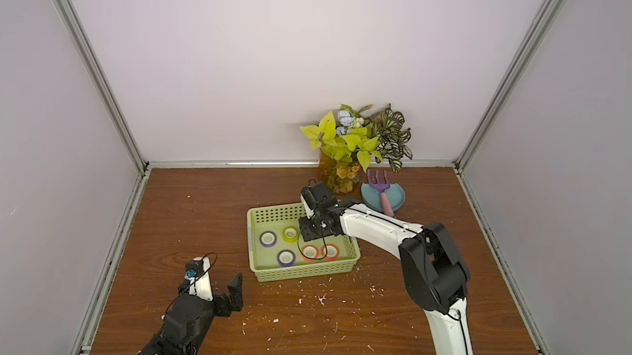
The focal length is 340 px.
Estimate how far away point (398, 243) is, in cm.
58.7
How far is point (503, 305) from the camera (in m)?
0.91
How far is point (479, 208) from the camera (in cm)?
116.5
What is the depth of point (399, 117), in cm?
97.1
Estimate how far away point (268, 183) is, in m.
1.19
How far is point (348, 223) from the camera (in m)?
0.71
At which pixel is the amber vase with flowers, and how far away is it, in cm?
(346, 141), 93.1 cm
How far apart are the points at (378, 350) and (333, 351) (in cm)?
11.0
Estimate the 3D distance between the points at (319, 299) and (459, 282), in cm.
41.6
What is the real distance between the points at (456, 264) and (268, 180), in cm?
72.5
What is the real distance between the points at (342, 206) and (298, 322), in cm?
34.2
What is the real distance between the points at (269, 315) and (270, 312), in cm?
0.9
